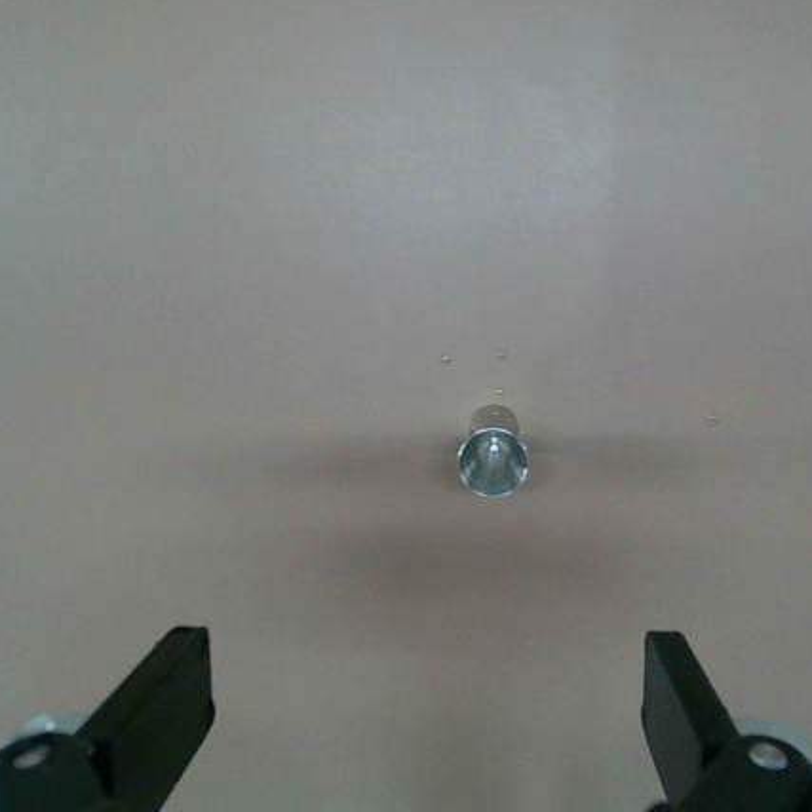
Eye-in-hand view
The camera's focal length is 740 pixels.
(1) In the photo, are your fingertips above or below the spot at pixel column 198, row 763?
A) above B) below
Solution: A
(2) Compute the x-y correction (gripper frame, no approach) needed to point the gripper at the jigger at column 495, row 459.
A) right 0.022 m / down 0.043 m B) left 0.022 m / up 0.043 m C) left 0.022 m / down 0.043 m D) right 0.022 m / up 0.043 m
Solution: A
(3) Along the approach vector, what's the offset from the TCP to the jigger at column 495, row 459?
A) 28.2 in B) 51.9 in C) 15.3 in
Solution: C
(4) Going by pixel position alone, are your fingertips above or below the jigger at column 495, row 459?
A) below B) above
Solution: A
